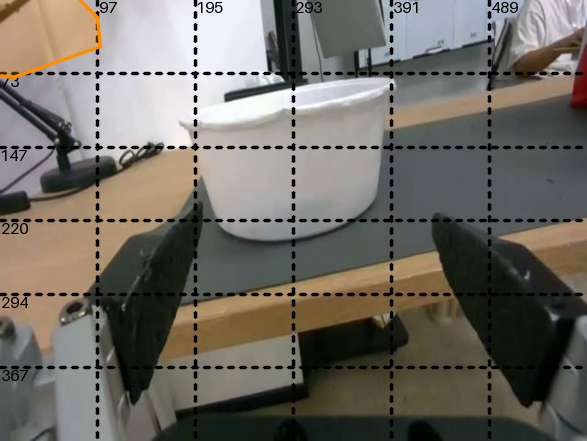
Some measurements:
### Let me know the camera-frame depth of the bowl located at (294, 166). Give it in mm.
273 mm.

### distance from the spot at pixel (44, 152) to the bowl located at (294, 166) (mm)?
843 mm.

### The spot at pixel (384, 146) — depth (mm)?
535 mm.

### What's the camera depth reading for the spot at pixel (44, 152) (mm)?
785 mm.

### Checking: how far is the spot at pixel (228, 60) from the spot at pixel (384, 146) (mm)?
493 mm.

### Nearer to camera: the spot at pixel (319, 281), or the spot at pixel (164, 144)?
The spot at pixel (319, 281).

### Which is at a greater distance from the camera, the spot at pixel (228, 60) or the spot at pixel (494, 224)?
The spot at pixel (228, 60).

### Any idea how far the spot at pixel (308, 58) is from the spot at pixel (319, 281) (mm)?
2907 mm.

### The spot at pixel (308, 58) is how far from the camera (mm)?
2894 mm.

